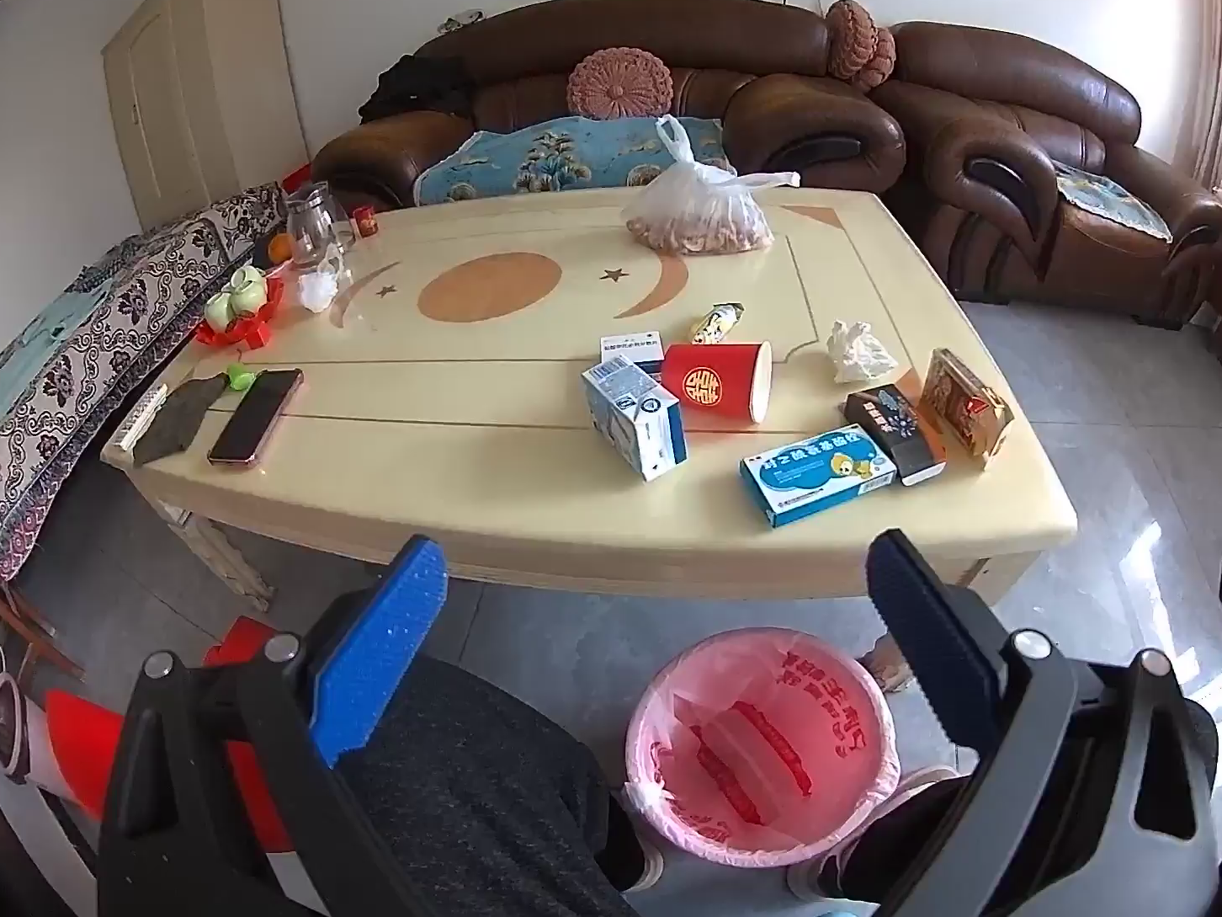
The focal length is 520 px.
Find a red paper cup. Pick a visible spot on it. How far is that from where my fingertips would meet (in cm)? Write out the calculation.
Where the fingertips would meet: pixel (658, 529), depth ≈ 13.1 cm
Red paper cup: pixel (726, 379), depth ≈ 42.2 cm
Ahead = object depth − fingertip depth = 42.2 − 13.1 = 29.1 cm
Right of the fingertips ≈ 5.5 cm
Down from the fingertips ≈ -4.7 cm
Distance = √(ahead² + right² + down²) = √(29.1² + 5.5² + (-4.7)²) = 30.0 cm
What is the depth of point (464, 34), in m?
1.63
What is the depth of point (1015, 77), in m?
1.39
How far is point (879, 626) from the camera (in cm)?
73.4
